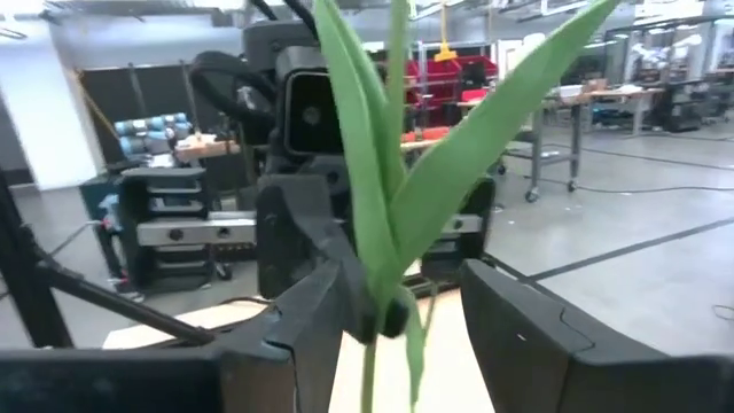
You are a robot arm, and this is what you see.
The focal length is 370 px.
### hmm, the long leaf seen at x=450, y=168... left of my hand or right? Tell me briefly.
right

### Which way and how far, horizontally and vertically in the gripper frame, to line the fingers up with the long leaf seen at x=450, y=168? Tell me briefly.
You'd move 0.5 inches right and 1.2 inches up.

